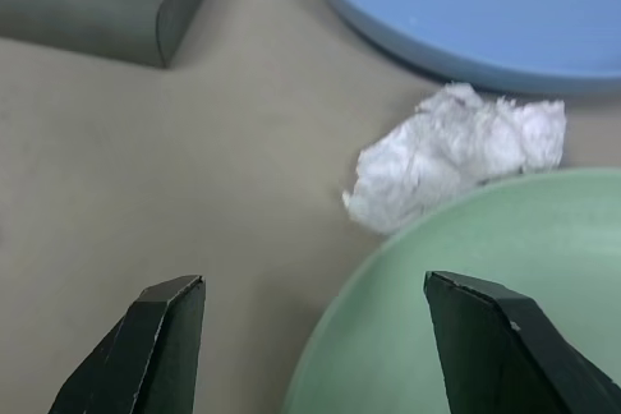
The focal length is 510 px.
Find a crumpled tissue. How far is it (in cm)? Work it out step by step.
Location: (452, 151)
Edges: (348, 189), (562, 101)
Apparent size = √((562 − 348)² + (189 − 101)²) = 231 px
Physical size ≈ 7.6 cm
Depth = focal length × physical size / apparent size = 510 × 7.6 / 231 = 16.8 cm
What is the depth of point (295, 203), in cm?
15.6
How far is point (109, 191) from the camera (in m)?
0.160
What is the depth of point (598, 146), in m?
0.160
